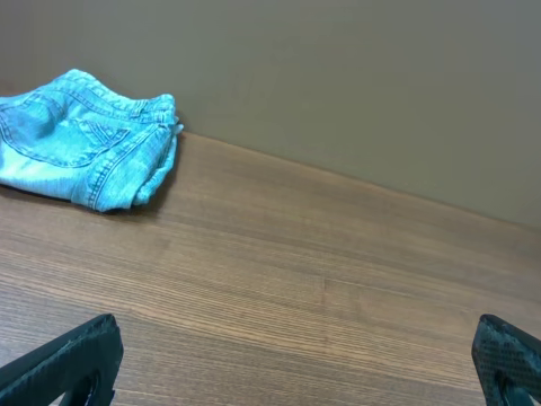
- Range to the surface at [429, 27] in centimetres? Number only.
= 48.6
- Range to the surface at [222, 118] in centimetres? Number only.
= 59.0
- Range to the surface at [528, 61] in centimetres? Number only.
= 49.3
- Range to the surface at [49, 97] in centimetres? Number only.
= 47.6
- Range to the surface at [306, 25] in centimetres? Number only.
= 50.4
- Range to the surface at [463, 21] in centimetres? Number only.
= 47.7
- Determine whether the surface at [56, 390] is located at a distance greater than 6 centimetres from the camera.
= yes
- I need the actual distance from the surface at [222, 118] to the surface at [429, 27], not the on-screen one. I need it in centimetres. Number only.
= 33.1
